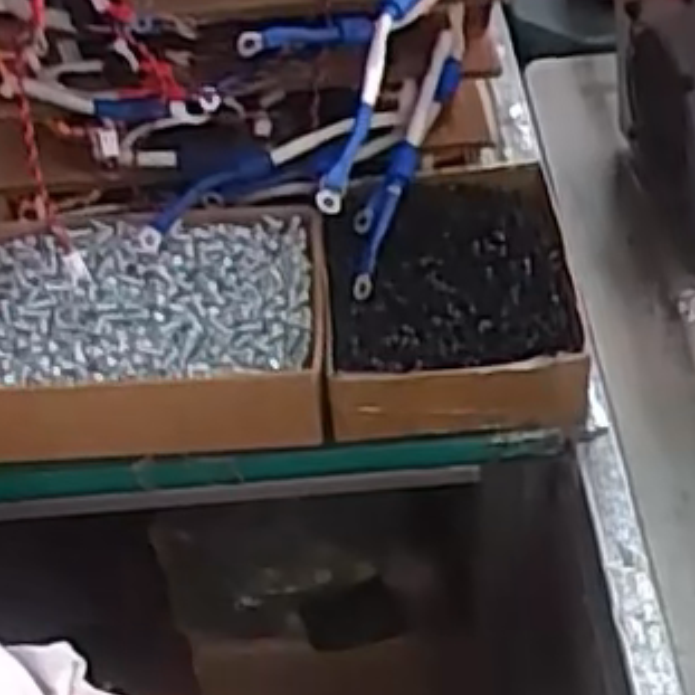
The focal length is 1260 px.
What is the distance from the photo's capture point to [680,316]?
70.4 cm

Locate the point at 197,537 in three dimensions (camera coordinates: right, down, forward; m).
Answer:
(-0.107, 0.136, 0.892)

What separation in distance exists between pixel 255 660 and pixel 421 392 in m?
0.45

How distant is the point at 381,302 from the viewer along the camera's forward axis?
67.4 cm

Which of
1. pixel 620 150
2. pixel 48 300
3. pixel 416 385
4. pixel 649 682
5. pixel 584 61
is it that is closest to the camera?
pixel 649 682

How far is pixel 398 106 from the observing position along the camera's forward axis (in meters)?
0.73

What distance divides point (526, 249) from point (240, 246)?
157 millimetres

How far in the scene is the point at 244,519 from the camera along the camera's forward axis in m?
0.88

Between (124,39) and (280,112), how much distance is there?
0.12 m

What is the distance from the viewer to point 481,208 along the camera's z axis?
0.73 m

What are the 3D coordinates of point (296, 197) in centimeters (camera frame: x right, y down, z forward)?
(-2.9, -8.3, 71.3)

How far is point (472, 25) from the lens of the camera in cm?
72.1

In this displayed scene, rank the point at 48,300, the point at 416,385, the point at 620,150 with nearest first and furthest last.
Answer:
1. the point at 416,385
2. the point at 48,300
3. the point at 620,150

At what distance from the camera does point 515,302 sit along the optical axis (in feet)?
2.21

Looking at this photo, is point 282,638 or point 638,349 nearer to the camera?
point 638,349

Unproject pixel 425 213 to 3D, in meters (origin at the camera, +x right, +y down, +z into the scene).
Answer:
(0.045, -0.076, 0.728)

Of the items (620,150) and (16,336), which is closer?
(16,336)

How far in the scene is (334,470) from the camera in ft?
2.15

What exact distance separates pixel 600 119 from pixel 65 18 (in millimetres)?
369

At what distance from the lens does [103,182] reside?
741mm

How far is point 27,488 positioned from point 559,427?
0.28m

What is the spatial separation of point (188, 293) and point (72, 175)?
122 mm

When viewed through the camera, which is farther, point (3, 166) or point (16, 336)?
point (3, 166)
